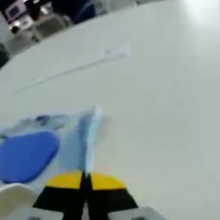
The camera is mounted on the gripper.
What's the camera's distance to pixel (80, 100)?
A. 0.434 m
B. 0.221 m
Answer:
B
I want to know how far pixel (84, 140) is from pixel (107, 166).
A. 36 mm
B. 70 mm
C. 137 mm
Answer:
A
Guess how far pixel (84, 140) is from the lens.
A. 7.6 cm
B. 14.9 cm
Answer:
B
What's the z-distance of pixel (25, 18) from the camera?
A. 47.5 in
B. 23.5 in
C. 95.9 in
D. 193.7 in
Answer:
C
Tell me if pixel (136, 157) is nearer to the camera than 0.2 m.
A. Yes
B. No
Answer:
A
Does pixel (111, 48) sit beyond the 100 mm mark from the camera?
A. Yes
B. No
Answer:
A
